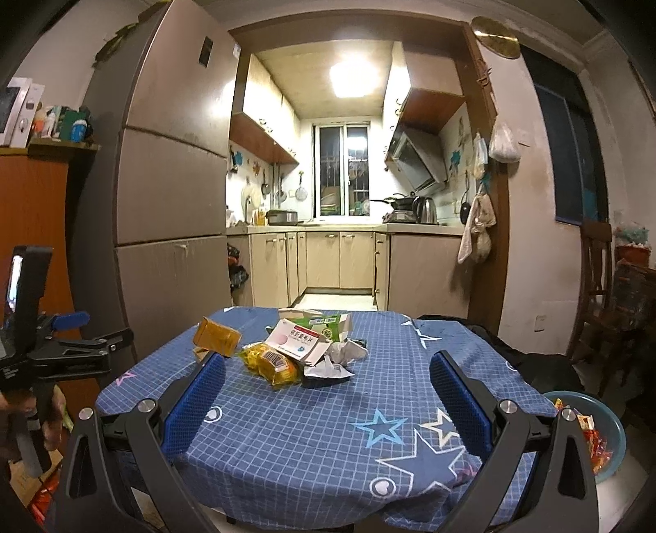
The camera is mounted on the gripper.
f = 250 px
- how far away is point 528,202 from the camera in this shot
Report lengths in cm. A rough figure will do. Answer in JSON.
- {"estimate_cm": 92}
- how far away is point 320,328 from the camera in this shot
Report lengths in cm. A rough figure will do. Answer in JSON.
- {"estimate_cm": 45}
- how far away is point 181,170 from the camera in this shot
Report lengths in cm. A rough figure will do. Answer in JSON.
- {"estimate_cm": 69}
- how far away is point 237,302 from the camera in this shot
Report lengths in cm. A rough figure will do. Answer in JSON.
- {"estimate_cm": 152}
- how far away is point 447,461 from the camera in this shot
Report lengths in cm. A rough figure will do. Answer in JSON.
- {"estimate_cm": 22}
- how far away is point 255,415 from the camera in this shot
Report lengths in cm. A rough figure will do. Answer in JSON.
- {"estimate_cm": 31}
